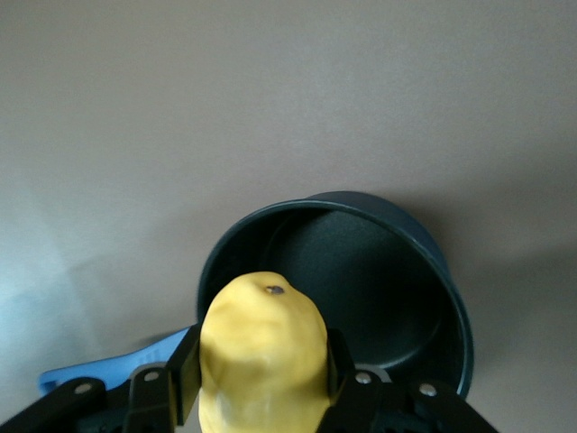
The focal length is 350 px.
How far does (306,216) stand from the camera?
28.6 cm

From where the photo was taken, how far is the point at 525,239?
0.235 m

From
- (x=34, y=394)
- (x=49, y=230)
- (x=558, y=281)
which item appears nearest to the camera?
(x=558, y=281)

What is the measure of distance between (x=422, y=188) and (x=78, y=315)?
1.367 feet

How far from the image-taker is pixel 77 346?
0.436 meters

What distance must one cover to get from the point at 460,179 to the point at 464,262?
6.1cm

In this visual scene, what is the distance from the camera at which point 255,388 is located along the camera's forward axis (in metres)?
0.128

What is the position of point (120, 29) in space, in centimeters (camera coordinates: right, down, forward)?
(-15.7, -17.4, 31.8)

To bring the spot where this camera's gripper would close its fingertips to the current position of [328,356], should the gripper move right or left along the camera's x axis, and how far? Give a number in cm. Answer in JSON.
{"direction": "right", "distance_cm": 2.5}

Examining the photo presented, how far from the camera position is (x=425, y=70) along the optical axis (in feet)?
0.777

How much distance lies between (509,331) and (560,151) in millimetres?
129

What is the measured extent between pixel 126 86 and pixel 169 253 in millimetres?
165

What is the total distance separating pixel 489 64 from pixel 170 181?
273 mm

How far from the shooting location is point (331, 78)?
260 millimetres

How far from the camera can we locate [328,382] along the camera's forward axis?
132mm

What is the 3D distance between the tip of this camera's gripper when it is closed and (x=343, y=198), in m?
0.115

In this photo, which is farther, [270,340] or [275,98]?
[275,98]

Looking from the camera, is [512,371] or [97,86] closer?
[512,371]

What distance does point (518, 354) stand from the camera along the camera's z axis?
0.821 feet

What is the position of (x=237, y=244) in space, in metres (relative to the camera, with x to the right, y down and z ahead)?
(-0.037, 0.019, 0.244)

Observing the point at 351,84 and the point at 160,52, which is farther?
the point at 160,52

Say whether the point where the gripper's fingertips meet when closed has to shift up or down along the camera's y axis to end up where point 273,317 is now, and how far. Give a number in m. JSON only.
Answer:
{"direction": "up", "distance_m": 0.021}

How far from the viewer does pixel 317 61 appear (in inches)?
10.28

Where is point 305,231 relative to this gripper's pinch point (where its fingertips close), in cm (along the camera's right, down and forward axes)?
(2.3, -4.9, 12.6)

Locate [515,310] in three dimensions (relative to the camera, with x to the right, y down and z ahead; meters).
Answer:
(0.160, 0.066, 0.246)

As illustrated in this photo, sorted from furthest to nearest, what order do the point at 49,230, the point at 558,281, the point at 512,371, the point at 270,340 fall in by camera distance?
the point at 49,230
the point at 512,371
the point at 558,281
the point at 270,340
